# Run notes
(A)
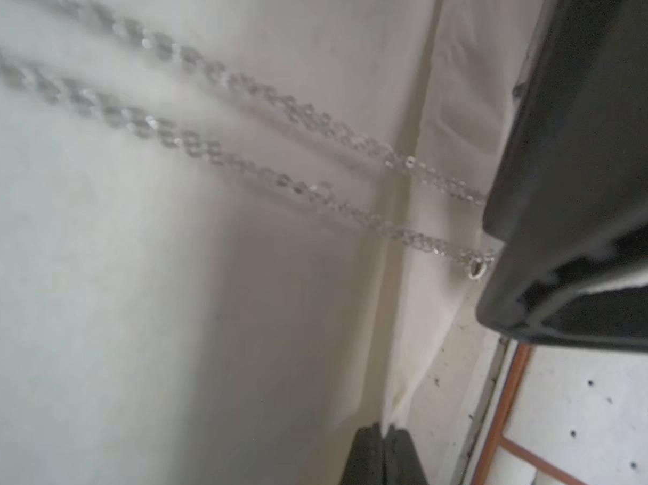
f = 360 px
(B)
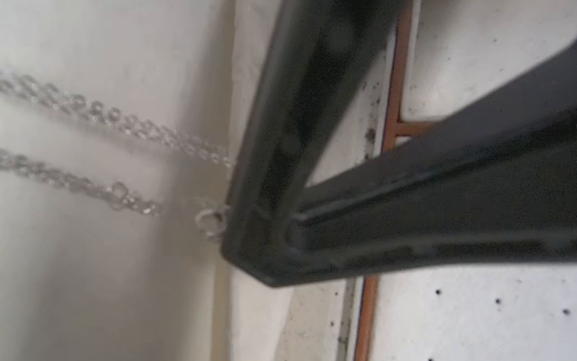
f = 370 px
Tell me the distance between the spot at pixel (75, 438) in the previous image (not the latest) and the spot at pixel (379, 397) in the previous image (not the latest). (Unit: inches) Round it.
3 inches
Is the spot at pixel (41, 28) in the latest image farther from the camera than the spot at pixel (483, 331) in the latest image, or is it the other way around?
the spot at pixel (483, 331) in the latest image
